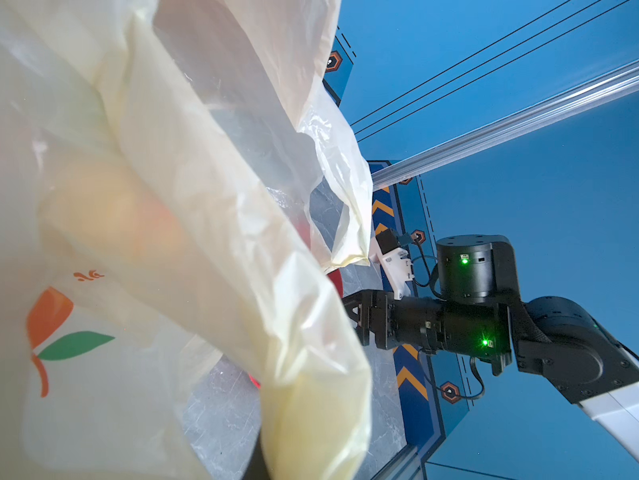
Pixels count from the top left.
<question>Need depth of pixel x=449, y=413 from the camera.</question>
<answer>Approximately 28.5 in.</answer>
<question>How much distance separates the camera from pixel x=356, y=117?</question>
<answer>Approximately 28.0 in.</answer>
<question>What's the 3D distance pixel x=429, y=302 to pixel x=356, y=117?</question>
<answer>Approximately 20.4 in.</answer>
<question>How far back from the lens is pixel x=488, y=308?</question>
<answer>Approximately 12.1 in.</answer>
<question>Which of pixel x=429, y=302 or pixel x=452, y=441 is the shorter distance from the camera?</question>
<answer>Pixel x=429, y=302.</answer>
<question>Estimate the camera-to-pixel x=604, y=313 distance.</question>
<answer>Approximately 24.7 in.</answer>
